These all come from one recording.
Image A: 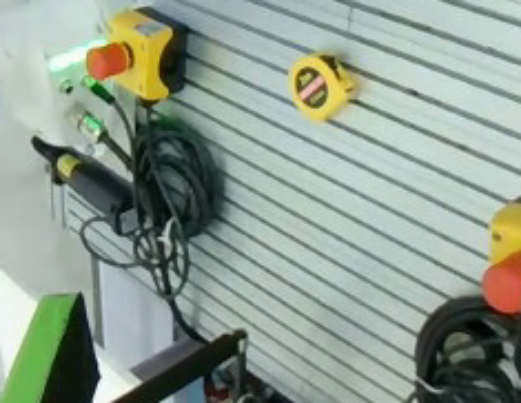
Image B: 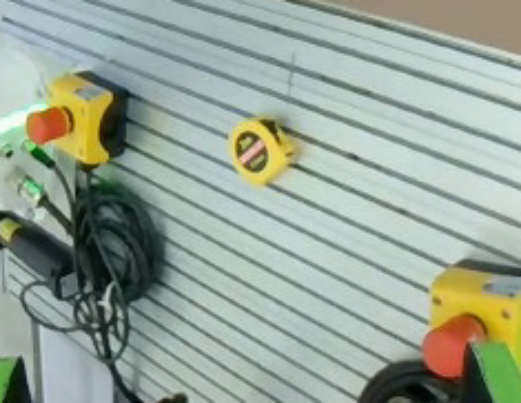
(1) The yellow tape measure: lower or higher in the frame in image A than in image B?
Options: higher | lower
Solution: higher
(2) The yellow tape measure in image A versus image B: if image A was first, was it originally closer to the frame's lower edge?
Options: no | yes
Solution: no
